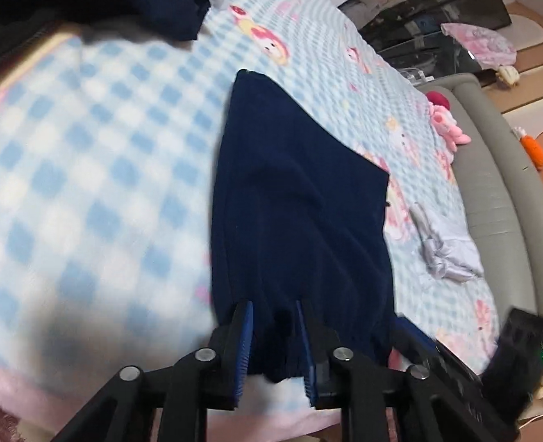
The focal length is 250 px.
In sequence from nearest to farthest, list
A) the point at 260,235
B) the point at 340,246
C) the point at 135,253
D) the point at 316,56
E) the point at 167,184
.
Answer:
1. the point at 135,253
2. the point at 167,184
3. the point at 260,235
4. the point at 340,246
5. the point at 316,56

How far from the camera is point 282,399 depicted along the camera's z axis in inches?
5.54

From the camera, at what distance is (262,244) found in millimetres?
158

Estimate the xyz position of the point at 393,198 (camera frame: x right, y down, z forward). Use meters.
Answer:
(0.221, -0.044, 0.422)

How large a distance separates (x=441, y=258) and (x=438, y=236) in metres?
0.04

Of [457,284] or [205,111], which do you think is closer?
[205,111]

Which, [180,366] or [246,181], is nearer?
[180,366]

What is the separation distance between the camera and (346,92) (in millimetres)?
449

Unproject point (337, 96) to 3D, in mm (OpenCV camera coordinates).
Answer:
(116, -223, 403)

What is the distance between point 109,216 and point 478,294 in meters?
0.81

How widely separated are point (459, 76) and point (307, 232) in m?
1.67

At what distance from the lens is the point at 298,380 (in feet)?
0.50

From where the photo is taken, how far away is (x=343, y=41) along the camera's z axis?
0.67 m

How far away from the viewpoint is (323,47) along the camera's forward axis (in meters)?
0.49

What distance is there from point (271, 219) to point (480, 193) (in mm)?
1025

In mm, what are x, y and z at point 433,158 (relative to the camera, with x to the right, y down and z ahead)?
(534, -217, 698)

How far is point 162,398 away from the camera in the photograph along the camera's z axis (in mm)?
58

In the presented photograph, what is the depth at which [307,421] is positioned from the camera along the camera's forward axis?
0.15 metres

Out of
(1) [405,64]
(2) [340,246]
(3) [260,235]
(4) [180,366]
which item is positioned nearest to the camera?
(4) [180,366]

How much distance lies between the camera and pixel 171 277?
0.374 feet

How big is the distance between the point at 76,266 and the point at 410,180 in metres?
0.64

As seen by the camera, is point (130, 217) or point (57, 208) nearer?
point (57, 208)

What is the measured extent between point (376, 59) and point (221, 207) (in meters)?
1.16
